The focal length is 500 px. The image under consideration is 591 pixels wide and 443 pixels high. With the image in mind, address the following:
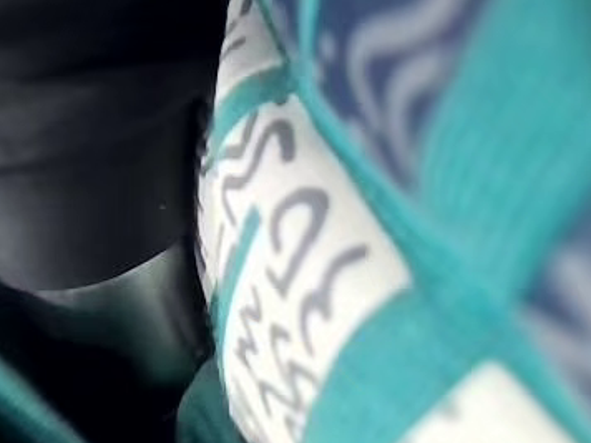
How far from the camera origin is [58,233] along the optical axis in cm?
7.7

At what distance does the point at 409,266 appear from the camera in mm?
73

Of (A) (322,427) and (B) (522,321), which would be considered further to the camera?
(A) (322,427)

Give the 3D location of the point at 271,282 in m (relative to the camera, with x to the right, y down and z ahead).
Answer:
(-0.004, 0.009, 0.074)

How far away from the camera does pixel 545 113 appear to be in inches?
2.22

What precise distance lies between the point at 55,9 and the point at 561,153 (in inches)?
2.39

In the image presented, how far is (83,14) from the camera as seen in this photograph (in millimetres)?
59

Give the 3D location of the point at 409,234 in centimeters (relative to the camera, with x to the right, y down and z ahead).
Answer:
(1.5, 0.2, 7.1)

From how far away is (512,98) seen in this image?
0.058 metres

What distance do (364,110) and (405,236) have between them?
0.025 m

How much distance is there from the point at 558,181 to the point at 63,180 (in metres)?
0.066

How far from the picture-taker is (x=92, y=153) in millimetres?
72

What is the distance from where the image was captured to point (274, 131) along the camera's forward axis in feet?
0.229

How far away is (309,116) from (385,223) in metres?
0.018

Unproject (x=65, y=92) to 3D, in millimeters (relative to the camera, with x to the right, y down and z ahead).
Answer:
(-33, -18, 67)

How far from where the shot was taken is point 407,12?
60mm

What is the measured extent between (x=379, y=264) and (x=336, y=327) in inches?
0.45

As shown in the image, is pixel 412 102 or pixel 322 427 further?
pixel 322 427

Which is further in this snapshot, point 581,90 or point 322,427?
point 322,427

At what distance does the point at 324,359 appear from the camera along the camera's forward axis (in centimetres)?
6.7

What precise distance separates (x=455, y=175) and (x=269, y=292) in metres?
0.031
